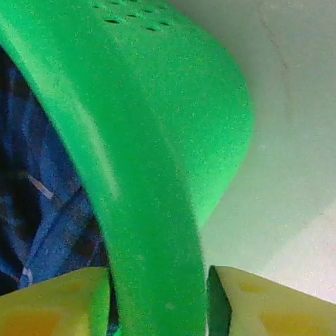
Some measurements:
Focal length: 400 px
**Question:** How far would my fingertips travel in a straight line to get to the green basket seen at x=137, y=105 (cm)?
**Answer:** approximately 5.1 centimeters

